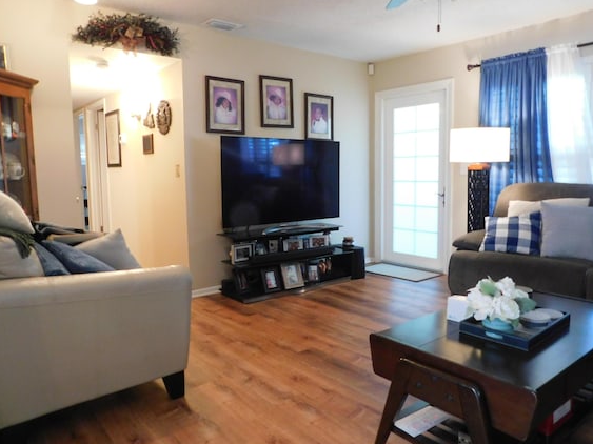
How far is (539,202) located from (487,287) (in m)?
2.21

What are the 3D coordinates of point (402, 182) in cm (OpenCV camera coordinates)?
(130, -48, 537)

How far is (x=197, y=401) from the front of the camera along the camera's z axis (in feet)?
7.57

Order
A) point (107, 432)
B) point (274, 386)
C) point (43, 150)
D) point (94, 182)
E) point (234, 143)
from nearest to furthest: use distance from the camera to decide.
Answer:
point (107, 432)
point (274, 386)
point (43, 150)
point (234, 143)
point (94, 182)

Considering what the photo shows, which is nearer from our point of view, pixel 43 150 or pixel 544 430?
pixel 544 430

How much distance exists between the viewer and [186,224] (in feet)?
13.6

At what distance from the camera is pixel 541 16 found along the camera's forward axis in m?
3.87

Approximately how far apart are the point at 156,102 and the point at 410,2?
2.59 metres

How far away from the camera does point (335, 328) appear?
333 centimetres

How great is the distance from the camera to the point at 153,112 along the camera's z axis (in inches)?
178

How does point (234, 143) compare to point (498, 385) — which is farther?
point (234, 143)

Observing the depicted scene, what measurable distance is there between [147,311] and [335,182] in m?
3.05

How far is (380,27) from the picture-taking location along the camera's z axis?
4133 mm

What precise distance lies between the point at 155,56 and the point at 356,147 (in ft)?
8.50

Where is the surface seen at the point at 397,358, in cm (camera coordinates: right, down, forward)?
(41, 55, 180)

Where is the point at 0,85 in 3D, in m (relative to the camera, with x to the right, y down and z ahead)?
(-1.96, -0.91, 2.93)

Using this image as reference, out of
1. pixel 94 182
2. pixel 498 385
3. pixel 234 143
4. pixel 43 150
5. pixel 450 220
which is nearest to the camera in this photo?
pixel 498 385

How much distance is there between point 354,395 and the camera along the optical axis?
7.71 feet

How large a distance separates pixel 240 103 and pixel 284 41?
2.74ft

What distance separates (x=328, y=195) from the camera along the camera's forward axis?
4.78 meters

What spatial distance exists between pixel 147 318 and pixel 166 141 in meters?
2.60

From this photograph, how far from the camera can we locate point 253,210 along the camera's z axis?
425 cm

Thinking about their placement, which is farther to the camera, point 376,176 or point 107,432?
point 376,176
